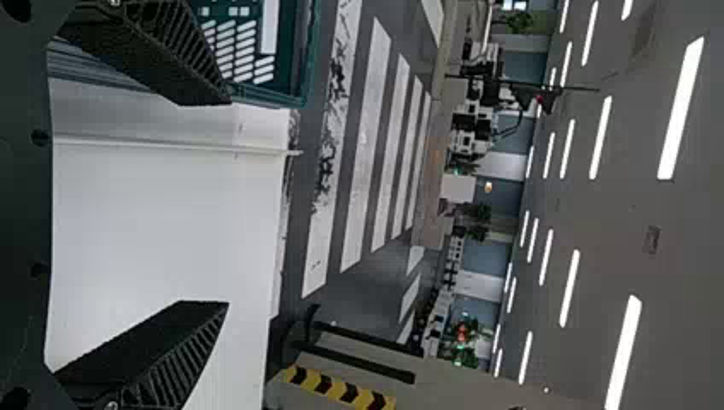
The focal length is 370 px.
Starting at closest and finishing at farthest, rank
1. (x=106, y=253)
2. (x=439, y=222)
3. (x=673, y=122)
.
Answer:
1. (x=106, y=253)
2. (x=673, y=122)
3. (x=439, y=222)

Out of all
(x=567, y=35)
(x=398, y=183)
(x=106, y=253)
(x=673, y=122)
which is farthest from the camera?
(x=567, y=35)

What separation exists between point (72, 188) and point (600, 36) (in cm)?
848.2

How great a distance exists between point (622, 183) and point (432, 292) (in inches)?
350.10

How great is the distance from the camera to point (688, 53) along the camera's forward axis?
335.6cm

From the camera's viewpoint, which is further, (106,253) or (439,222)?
(439,222)

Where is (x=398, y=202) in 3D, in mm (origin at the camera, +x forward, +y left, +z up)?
(5143, -505, 12)

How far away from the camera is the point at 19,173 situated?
0.12 meters

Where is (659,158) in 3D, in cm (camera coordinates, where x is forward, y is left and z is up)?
(362.1, -293.9, 44.7)

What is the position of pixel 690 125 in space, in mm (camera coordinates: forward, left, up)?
(3167, -2834, 672)

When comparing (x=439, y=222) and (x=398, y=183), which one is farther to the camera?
(x=439, y=222)

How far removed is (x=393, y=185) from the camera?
4.76 m

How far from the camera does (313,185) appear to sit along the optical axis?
8.348 feet

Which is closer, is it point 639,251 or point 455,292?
point 639,251

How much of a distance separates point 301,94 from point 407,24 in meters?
4.17

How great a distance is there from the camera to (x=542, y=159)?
11.08 meters

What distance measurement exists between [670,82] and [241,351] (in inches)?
186.53

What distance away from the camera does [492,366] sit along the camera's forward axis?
1257.4cm

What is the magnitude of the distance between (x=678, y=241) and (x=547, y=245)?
17.890ft

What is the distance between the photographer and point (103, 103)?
359 millimetres

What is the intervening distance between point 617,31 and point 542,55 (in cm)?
823.8

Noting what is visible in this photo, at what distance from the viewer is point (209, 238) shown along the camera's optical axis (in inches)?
20.71

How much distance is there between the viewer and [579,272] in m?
5.53
